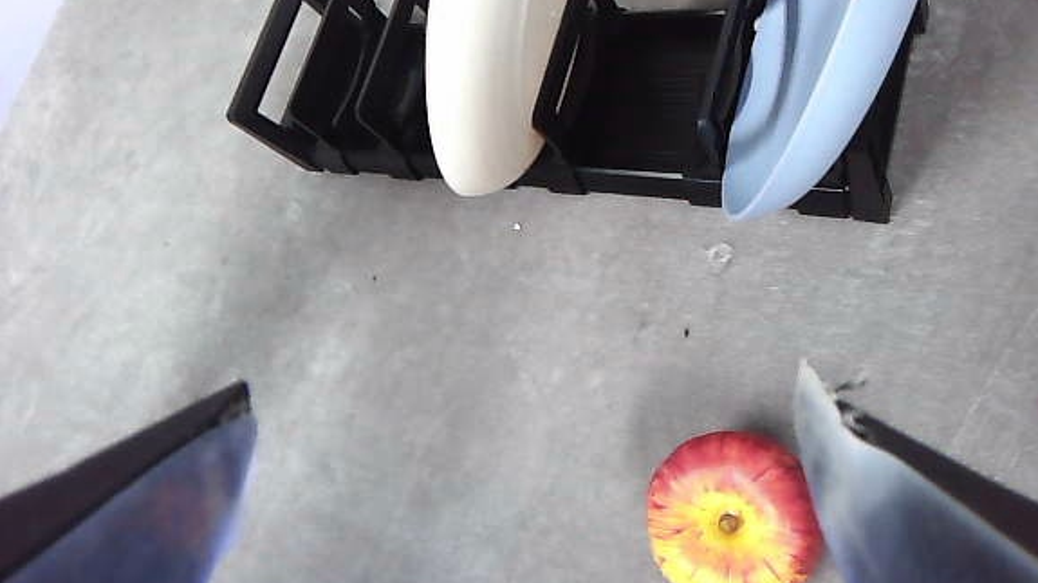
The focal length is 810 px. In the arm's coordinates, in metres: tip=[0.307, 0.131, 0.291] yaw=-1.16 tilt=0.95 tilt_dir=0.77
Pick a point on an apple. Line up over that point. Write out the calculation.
Apple: at (730, 524)
Where the gripper would land: (780, 569)
Offset right in the image ≈ -0.016 m
Offset up in the image ≈ 0.017 m
Image right, in the arm's axes = (cos(yaw), sin(yaw)) = (cos(-1.16), sin(-1.16)) = (0.399, -0.917)
Image up, in the arm's axes = (-sin(yaw), cos(yaw)) = (0.917, 0.399)
Move = offset right × image right + offset up × image up = -0.016 × (0.399, -0.917) + 0.017 × (0.917, 0.399) = (0.009, 0.021) m
Target = tip + move = (0.307, 0.131) + (0.009, 0.021) = (0.316, 0.152) m
Distance to move = √(0.009² + 0.021²) = 0.023 m
Lined up already (within 0.02 m)? 0.023 ≥ 0.02, so no
